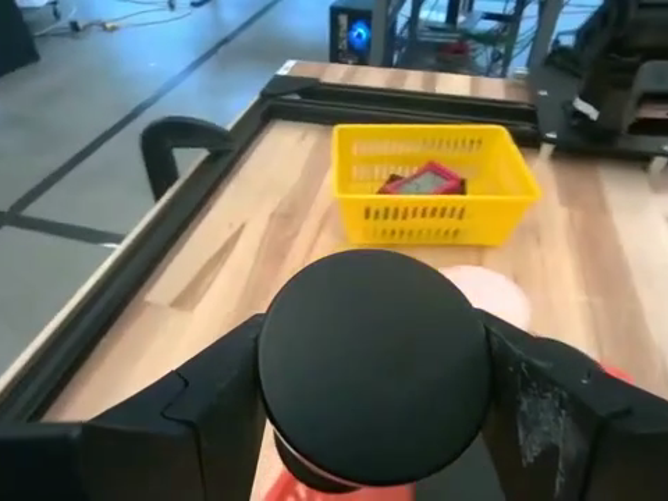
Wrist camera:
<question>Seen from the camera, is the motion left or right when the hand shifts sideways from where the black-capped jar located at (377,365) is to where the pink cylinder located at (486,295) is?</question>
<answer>Right.</answer>
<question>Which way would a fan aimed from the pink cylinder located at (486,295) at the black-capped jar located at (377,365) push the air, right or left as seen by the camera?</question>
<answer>Left.</answer>
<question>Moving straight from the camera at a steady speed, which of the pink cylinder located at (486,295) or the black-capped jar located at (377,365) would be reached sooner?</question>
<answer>The black-capped jar.</answer>
